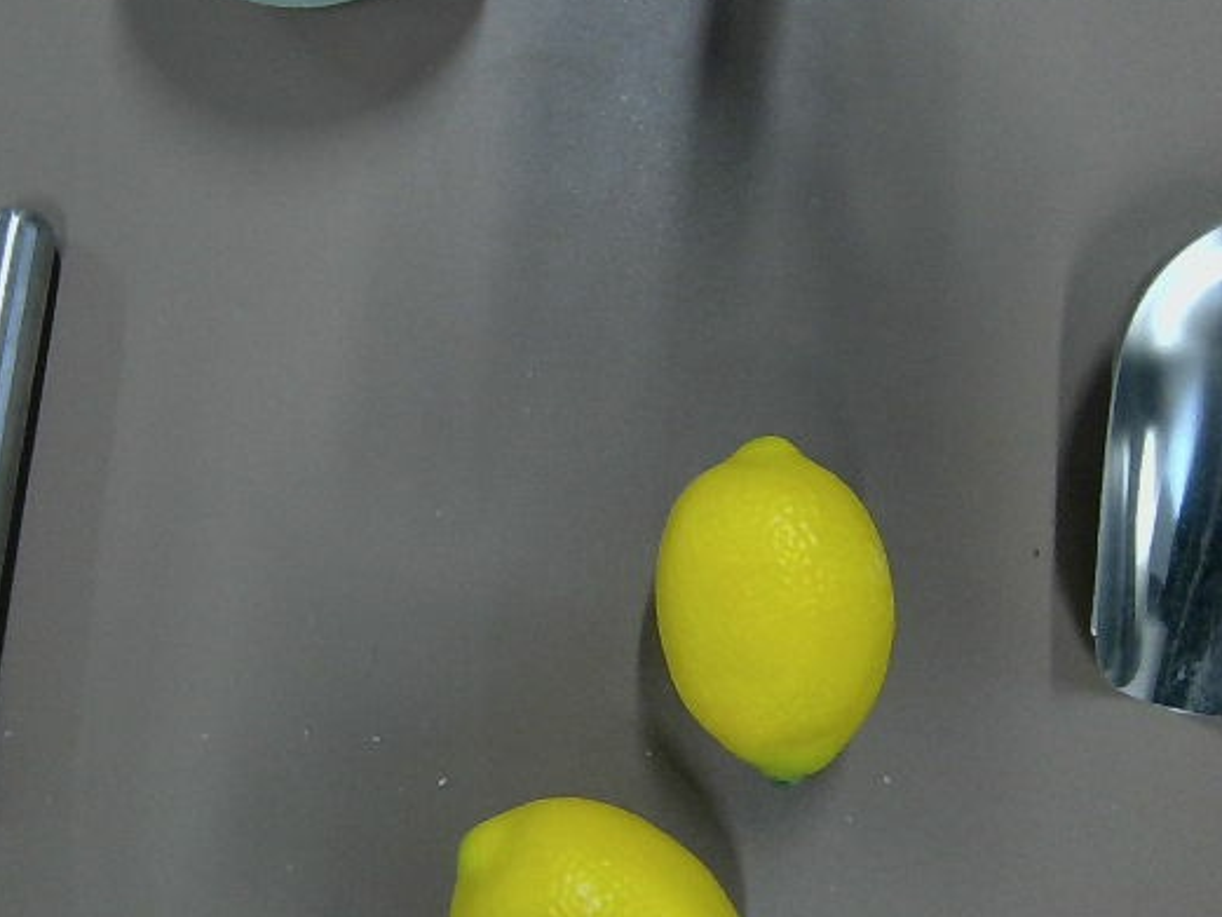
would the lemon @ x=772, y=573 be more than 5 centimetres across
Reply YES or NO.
YES.
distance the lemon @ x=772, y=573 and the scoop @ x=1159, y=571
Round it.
13 centimetres.
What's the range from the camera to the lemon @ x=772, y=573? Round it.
28 centimetres.
